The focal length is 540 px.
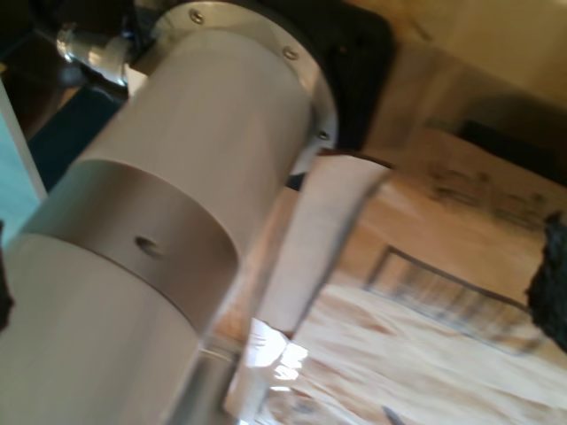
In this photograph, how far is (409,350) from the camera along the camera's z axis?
1.032 ft

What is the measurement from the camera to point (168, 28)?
0.299 m

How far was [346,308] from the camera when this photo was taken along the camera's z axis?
0.305 metres

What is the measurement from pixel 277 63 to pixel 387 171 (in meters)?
0.092

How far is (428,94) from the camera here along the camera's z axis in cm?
28.9

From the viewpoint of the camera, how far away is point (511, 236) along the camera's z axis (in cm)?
21.5

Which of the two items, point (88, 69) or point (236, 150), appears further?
point (88, 69)

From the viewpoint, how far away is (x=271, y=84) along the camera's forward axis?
0.876 feet

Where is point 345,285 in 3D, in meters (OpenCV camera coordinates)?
(0.034, 0.036, 0.281)

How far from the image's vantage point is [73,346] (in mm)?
179

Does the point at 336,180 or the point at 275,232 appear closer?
the point at 336,180

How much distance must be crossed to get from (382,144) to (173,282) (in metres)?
0.174

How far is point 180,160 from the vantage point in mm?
226

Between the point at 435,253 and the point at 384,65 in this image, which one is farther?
the point at 384,65

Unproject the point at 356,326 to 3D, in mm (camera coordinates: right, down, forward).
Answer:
(45, 66, 322)

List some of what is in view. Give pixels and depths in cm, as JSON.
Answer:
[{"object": "envelope", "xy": [442, 353], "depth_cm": 29.4}, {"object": "grey arm link", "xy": [177, 204], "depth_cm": 21.6}]

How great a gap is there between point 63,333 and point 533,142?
0.244 metres

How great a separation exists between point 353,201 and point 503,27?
0.104m
